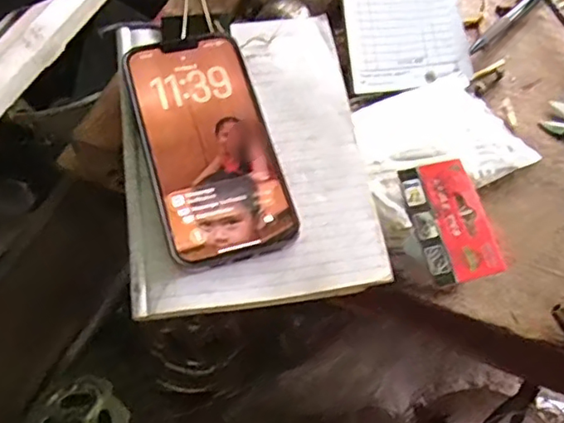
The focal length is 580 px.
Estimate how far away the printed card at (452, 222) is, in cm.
36.7
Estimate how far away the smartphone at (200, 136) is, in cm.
37.2
